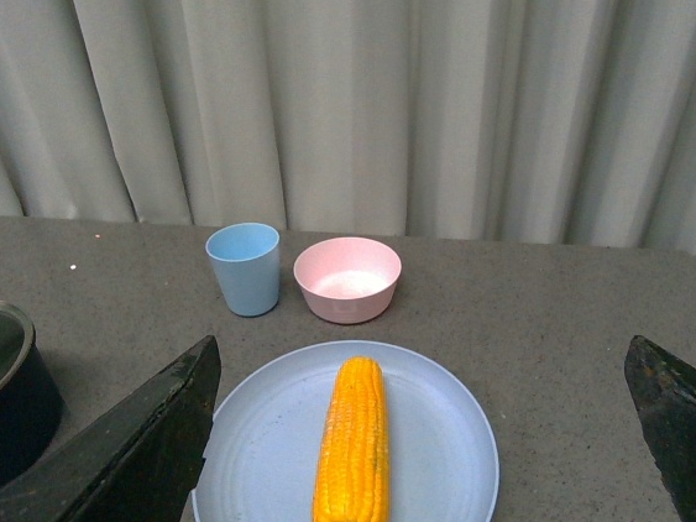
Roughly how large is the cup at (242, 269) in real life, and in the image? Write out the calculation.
Actual size ≈ 10.6 cm
Opposite edges: (242, 223), (242, 316)
Apparent size = 316 − 223 = 93 px
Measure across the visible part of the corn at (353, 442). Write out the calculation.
Actual size ≈ 4.7 cm
Opposite edges: (323, 442), (387, 442)
Apparent size = 387 − 323 = 64 px
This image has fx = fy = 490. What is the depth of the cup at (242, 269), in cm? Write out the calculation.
Distance from the camera = focal length × actual size / apparent size = 490 × 10.6 / 93 = 55.8 cm
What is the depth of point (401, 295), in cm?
58.5
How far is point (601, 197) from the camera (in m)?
0.665
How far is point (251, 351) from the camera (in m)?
0.503
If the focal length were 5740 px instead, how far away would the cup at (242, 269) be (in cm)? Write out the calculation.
Distance from the camera = focal length × actual size / apparent size = 5740 × 10.6 / 93 = 654.2 cm
